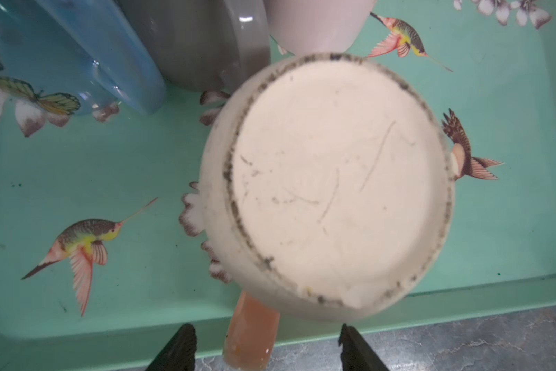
In a mirror-image copy of the picture, is the blue mug seen at x=38, y=59 farther right than the handle seen at x=246, y=11?
Yes
If a robot asked for the rightmost of the handle seen at x=246, y=11 and the blue mug seen at x=38, y=59 picked the handle seen at x=246, y=11, did it make a mistake?
No
If a hook dragged the tray seen at x=12, y=185 horizontally until it lined up with the picture's centre, would it move right or left?
Right
If this photo were printed on thin paper, held up to a light and viewed from the back, on which side would the tray seen at x=12, y=185 be: right or left?
Right
